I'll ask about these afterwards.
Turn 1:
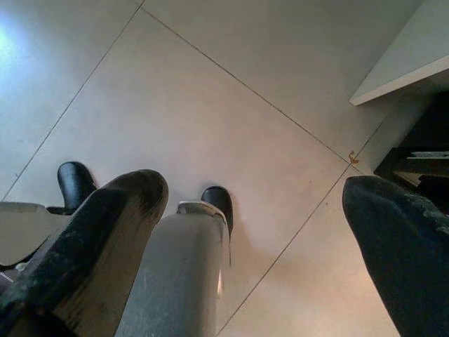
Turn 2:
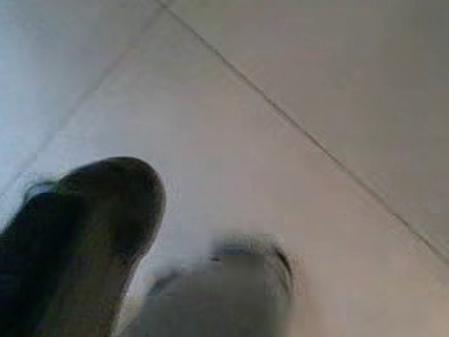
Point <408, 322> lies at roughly 0.596 metres from the camera.
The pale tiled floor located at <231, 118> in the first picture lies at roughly 0.594 metres from the camera.
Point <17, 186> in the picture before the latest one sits 0.608 metres from the camera.
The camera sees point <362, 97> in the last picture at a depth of 0.587 metres.
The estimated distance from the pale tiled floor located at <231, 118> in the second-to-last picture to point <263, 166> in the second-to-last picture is 0.119 metres.
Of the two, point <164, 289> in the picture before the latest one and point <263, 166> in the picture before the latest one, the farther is point <263, 166> in the picture before the latest one.
